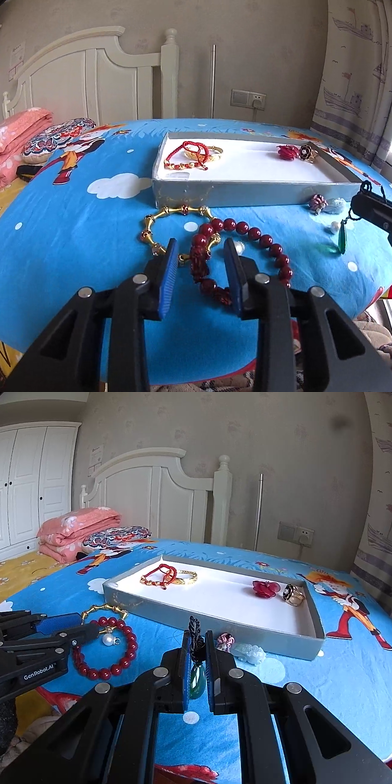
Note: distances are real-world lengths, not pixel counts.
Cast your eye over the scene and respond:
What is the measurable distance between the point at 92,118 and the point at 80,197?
89.7 cm

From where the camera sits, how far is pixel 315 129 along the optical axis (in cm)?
61.5

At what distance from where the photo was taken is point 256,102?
0.80m

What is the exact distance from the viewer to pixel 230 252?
0.325 feet

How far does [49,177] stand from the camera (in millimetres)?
240

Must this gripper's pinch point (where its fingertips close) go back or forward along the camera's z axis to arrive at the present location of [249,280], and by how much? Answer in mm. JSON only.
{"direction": "back", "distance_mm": 57}

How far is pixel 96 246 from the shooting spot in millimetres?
139

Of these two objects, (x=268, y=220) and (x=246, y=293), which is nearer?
(x=246, y=293)

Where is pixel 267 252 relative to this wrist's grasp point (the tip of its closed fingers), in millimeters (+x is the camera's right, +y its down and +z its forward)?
(55, 10, 10)

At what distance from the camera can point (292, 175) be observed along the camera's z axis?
25.0cm

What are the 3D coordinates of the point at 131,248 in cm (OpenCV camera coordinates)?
(-5.3, 4.2, 14.2)

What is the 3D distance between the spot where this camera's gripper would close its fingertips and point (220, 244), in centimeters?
2.4

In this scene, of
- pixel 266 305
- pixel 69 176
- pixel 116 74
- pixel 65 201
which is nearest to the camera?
pixel 266 305

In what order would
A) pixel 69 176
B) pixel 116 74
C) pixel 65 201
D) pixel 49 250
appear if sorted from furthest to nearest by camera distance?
1. pixel 116 74
2. pixel 69 176
3. pixel 65 201
4. pixel 49 250

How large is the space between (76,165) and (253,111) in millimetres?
823

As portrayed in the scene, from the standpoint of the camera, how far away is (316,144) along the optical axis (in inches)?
17.08

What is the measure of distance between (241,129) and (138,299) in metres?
0.48

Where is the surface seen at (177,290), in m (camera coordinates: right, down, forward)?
(-0.013, 0.063, 0.113)

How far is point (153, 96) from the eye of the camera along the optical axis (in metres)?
0.79

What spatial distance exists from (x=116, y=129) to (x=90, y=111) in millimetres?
628

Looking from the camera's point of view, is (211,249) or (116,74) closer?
(211,249)

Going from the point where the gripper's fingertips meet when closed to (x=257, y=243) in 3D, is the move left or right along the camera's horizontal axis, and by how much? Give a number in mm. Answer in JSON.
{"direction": "right", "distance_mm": 49}

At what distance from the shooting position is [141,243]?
0.15 m

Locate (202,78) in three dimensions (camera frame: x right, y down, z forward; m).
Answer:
(0.028, -0.561, 0.757)

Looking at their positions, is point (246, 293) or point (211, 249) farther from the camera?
point (211, 249)

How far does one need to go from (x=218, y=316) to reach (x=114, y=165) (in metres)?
0.25

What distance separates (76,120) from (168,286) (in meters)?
0.87
